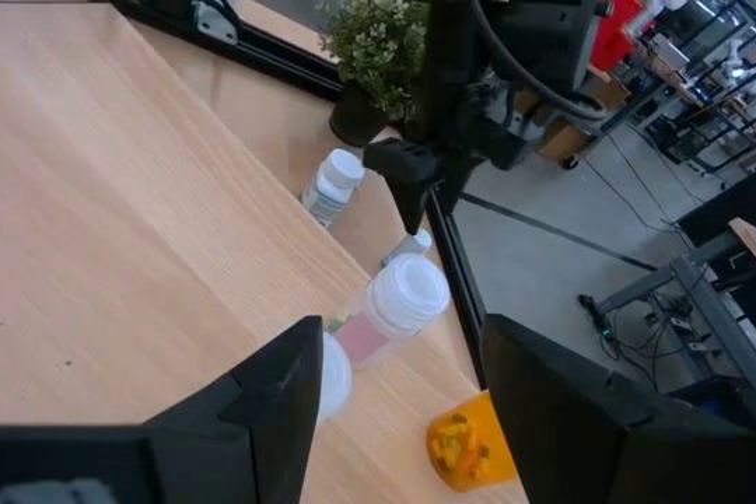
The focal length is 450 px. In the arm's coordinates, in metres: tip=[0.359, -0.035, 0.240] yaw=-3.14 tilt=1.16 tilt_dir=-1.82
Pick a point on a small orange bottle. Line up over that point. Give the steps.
Small orange bottle: pixel (469, 452)
Spot straight below the gripper: (246, 458)
Offset right in the picture ~ 0.099 m
Offset up in the picture ~ 0.014 m
Picture right, in the arm's axes = (cos(yaw), sin(yaw)) = (cos(-3.14), sin(-3.14)) = (-1.000, -0.002)
Picture up, in the arm's axes = (-sin(yaw), cos(yaw)) = (0.002, -1.000)
Move = offset right * picture right + offset up * picture up = 0.099 * (-1.000, -0.002) + 0.014 * (0.002, -1.000) = (-0.099, -0.014) m
New position = tip + move = (0.359, -0.035) + (-0.099, -0.014) = (0.260, -0.049) m
Distance to move = sqrt((-0.099)**2 + (-0.014)**2) = 0.100 m
Lined up before moving (within 0.02 m)? 0.100 >= 0.02, so no
